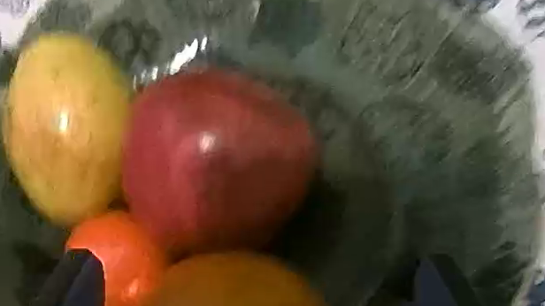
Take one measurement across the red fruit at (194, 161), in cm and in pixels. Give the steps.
Physical size ≈ 6.8 cm
Endpoints: (122, 169), (318, 149)
Size in pixels = sqrt((318 - 122)^2 + (169 - 149)^2) = 197 px
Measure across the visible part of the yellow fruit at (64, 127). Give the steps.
Physical size ≈ 7.7 cm
Endpoints: (53, 221), (75, 35)
Size in pixels = sqrt((75 - 53)^2 + (221 - 35)^2) = 187 px
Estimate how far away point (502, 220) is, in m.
0.168
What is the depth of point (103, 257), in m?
0.190
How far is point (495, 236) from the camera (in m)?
0.171
